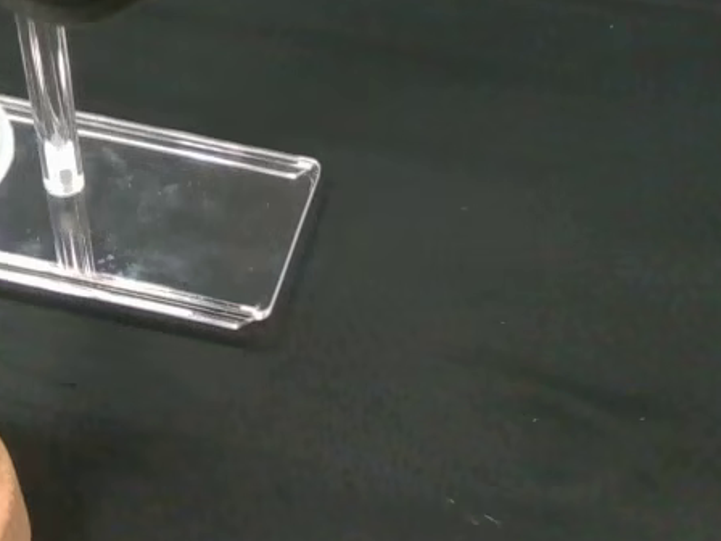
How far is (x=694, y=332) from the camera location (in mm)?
391

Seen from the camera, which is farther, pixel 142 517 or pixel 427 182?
pixel 427 182

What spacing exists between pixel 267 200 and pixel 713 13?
11.85 inches

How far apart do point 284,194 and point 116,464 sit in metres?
0.147

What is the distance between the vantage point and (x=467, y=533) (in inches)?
12.66

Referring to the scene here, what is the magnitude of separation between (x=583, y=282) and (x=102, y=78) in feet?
0.819

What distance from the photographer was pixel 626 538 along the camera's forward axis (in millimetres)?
325

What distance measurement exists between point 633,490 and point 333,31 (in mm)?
295

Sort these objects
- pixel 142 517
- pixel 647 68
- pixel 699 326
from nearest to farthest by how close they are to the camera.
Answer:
pixel 142 517 < pixel 699 326 < pixel 647 68

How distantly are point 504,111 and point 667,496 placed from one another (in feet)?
0.709

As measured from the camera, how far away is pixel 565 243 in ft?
1.387

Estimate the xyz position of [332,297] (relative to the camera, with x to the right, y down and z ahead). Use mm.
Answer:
(-11, 11, 391)

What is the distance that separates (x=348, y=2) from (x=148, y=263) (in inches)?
8.90

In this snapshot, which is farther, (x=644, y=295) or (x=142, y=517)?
(x=644, y=295)

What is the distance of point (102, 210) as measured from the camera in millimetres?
413

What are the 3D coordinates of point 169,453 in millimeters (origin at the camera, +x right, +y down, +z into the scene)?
(-65, 63, 337)

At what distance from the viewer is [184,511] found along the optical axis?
322 mm

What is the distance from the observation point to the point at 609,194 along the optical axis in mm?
448

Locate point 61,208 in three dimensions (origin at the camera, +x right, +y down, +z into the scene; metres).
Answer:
(-0.126, -0.026, 0.411)

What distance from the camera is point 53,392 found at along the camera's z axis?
1.148 feet

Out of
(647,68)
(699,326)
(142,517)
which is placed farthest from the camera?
(647,68)

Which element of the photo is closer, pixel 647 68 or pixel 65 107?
pixel 65 107

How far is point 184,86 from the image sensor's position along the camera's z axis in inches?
18.88
